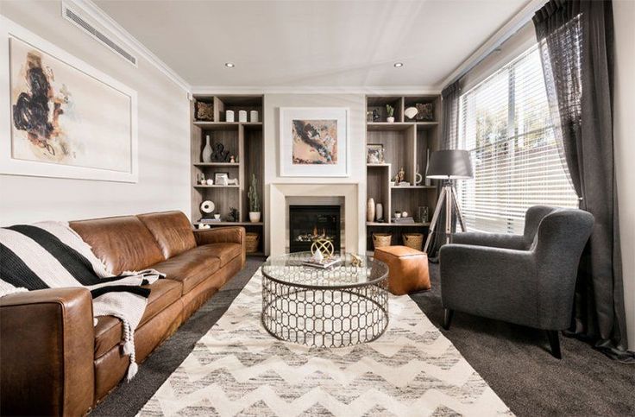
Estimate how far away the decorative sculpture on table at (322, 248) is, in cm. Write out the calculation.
Opposite edges: (310, 248), (334, 248)
Actual size ≈ 21.6 cm
Size in the image = 334 - 310 = 24 px
Focal length ≈ 300 px
Distance = focal length × actual size / size in the image = 300 × 21.6 / 24 = 270.0 cm
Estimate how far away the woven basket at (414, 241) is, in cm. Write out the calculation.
Opposite edges: (403, 240), (423, 240)
Actual size ≈ 31.5 cm
Size in the image = 423 - 403 = 20 px
Distance = focal length × actual size / size in the image = 300 × 31.5 / 20 = 472.5 cm
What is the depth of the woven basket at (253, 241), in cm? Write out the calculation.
Opposite edges: (251, 232), (251, 253)
Actual size ≈ 34.3 cm
Size in the image = 253 - 232 = 21 px
Distance = focal length × actual size / size in the image = 300 × 34.3 / 21 = 490.0 cm
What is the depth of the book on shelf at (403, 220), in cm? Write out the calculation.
Opposite edges: (393, 220), (414, 220)
Actual size ≈ 32.1 cm
Size in the image = 414 - 393 = 21 px
Distance = focal length × actual size / size in the image = 300 × 32.1 / 21 = 458.6 cm
